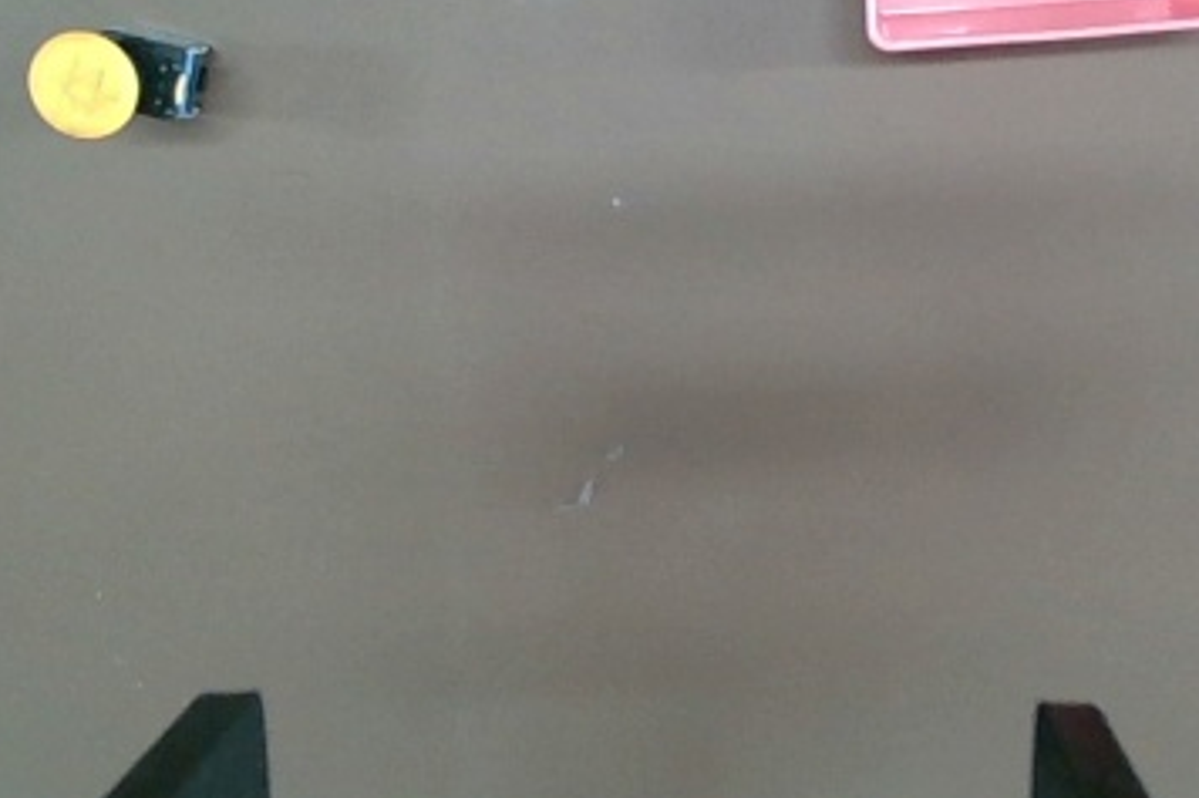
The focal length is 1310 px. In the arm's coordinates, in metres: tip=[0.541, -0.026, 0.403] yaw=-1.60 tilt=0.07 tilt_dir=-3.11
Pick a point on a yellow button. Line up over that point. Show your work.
Yellow button: at (85, 85)
Where the gripper would land: (710, 220)
Gap right in the picture ≈ -0.225 m
Gap up in the picture ≈ 0.065 m
Picture right, in the arm's axes = (cos(yaw), sin(yaw)) = (cos(-1.60), sin(-1.60)) = (-0.029, -1.000)
Picture up, in the arm's axes = (-sin(yaw), cos(yaw)) = (1.000, -0.029)
Move = gap right × picture right + gap up × picture up = -0.225 × (-0.029, -1.000) + 0.065 × (1.000, -0.029) = (0.072, 0.223) m
Target = tip + move = (0.541, -0.026) + (0.072, 0.223) = (0.613, 0.197) m
Distance to move = √(0.072² + 0.223²) = 0.234 m
Already lined up (within 0.02 m)? 0.234 ≥ 0.02, so no
